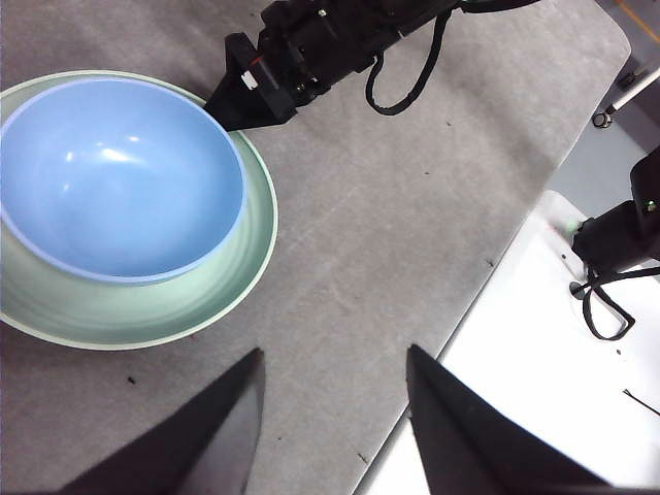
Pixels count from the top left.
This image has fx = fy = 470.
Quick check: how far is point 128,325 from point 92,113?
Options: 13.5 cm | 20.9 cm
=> 13.5 cm
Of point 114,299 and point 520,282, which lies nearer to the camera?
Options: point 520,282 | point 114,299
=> point 114,299
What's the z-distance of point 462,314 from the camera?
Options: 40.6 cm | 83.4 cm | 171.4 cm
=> 40.6 cm
